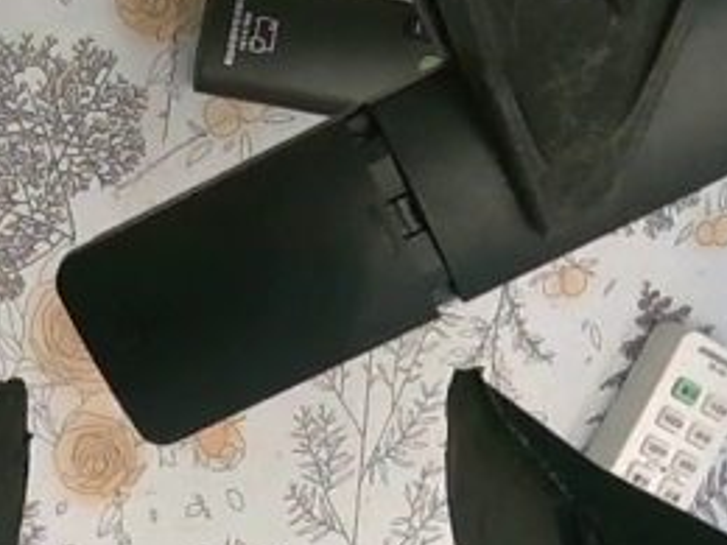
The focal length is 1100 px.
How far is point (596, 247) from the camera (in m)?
0.377
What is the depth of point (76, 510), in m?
0.354
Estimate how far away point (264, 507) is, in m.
0.367
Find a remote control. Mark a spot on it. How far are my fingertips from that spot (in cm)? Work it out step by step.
Where the fingertips would meet: pixel (236, 402), depth ~ 14.9 cm
Remote control: pixel (666, 429), depth ~ 37.0 cm
Forward = object depth - fingertip depth = 37.0 - 14.9 = 22.1 cm
Right of the fingertips ~ 14.3 cm
Down from the fingertips ~ 3.8 cm
Distance = sqrt(forward**2 + right**2 + down**2) = sqrt(22.1**2 + 14.3**2 + 3.8**2) = 26.6 cm
